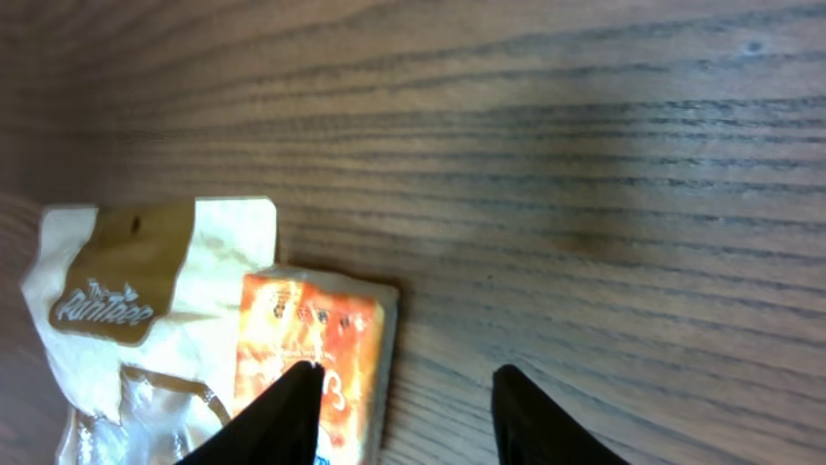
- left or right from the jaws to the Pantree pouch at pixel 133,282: left
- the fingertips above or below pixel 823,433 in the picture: above
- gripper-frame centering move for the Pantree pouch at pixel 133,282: left by 5 inches, then down by 1 inch
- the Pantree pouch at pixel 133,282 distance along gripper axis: 3 inches
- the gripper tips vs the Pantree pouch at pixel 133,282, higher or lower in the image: lower
